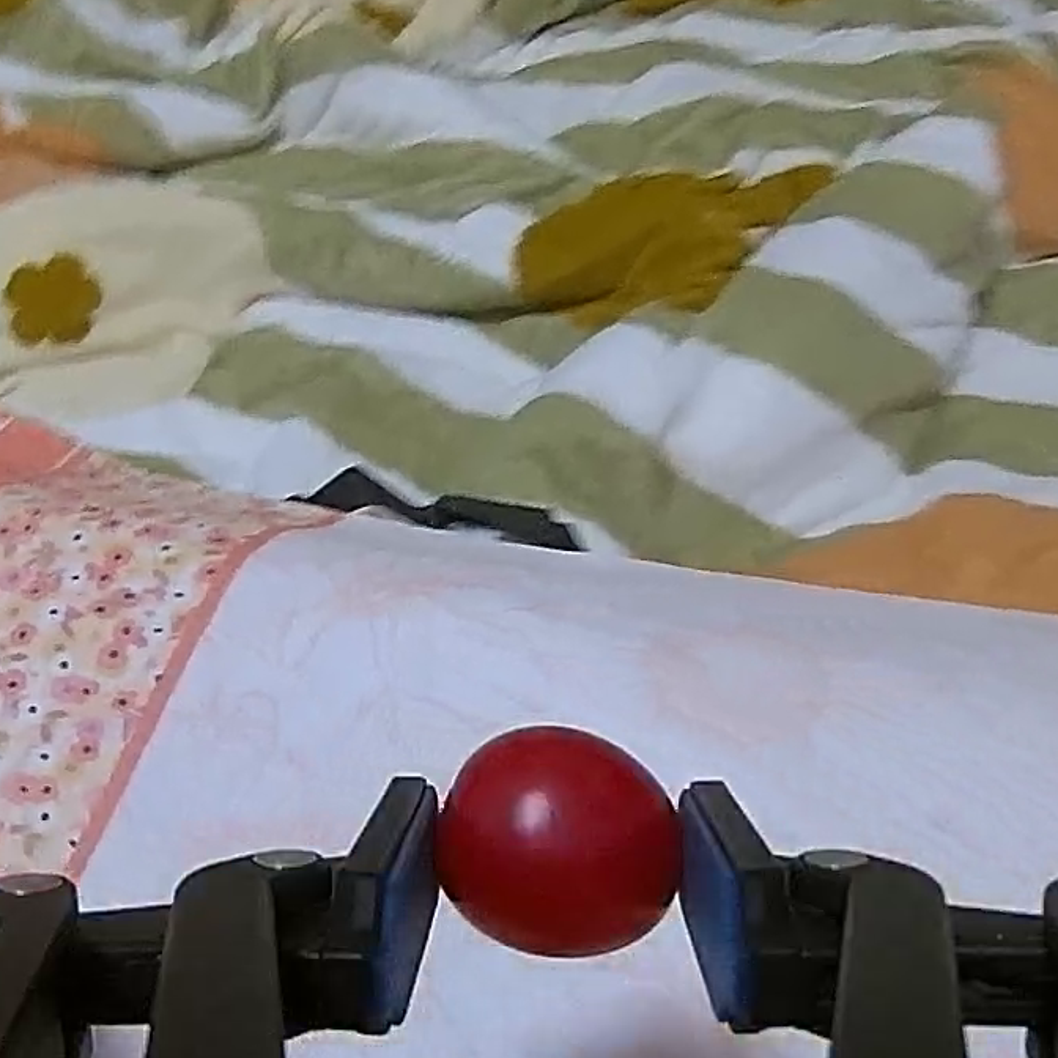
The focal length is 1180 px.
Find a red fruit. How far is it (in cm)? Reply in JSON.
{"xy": [554, 836], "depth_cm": 12.8}
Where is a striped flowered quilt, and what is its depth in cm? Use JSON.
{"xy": [712, 240], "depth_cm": 67.9}
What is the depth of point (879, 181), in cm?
68.7
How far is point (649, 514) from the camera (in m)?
0.55
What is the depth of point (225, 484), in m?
0.61
